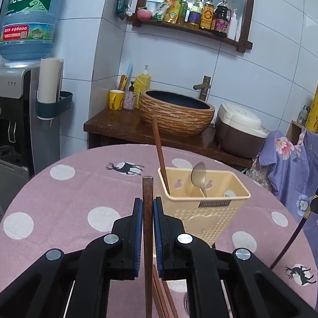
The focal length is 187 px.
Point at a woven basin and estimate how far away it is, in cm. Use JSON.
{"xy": [176, 112], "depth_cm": 74.6}
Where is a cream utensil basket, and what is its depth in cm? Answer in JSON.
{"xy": [204, 210], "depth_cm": 24.8}
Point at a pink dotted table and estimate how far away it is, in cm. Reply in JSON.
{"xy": [74, 194], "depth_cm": 40.2}
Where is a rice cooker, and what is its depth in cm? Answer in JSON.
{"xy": [239, 131], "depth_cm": 68.8}
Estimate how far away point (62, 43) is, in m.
0.680
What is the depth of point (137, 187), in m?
0.472
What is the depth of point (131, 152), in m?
0.625
